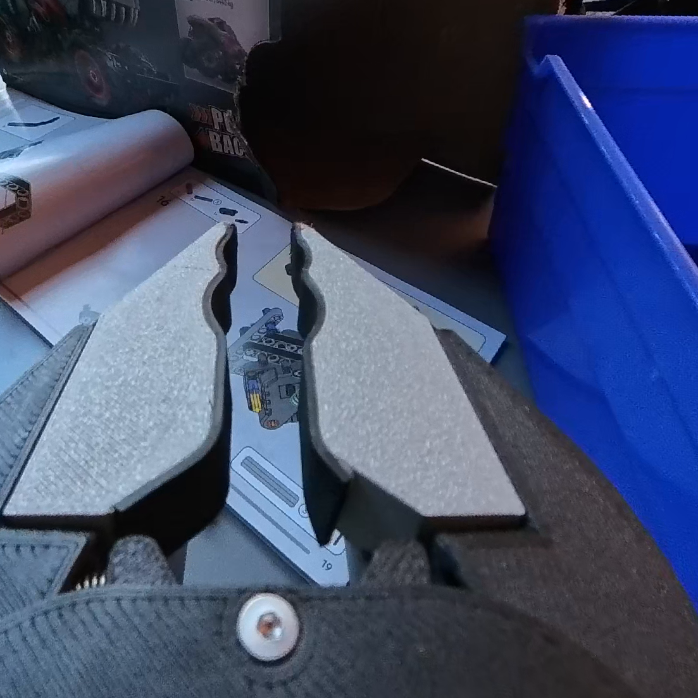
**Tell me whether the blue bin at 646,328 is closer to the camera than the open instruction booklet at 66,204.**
Yes

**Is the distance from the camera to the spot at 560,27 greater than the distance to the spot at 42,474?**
Yes

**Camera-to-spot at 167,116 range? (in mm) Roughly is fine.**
Approx. 254 millimetres

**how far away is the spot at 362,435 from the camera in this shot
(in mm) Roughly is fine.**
Approx. 78 millimetres

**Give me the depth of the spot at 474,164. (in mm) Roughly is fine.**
Approx. 276 millimetres

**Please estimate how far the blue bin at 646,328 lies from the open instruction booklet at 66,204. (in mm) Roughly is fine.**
Approx. 228 millimetres

